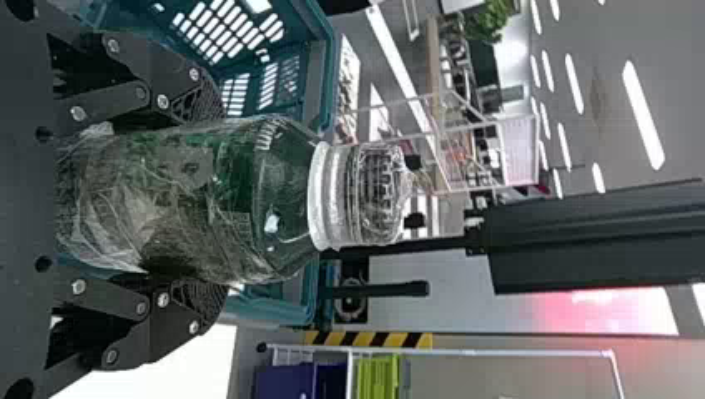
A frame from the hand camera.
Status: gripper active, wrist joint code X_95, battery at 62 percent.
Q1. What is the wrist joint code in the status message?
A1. X_95

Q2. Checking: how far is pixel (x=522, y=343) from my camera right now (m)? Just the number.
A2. 1.79

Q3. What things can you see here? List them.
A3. Gripper fingers, wrapped container, teal basket, colored bins, white-framed rack, plant, ceiling lights

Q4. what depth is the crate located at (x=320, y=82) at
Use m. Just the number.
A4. 0.53

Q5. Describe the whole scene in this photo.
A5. A dark gripper is holding a clear, greenish bottle-shaped container wrapped in plastic film, with a teal basket behind it. The view is turned on its side and shows an indoor workspace with rows of ceiling lights, a plant, and a white-framed rack with purple and lime green bins.

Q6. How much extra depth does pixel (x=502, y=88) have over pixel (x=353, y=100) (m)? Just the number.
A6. 6.25

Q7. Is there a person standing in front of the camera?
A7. No, nobody is visible.

